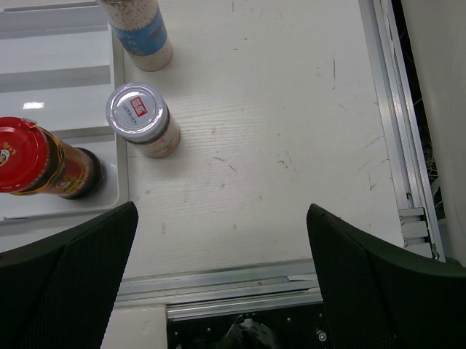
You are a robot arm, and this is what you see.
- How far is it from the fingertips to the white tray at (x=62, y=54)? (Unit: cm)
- 38.2 centimetres
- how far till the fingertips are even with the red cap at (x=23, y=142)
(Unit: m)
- 0.090 metres
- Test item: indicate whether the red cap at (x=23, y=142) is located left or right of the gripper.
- Left
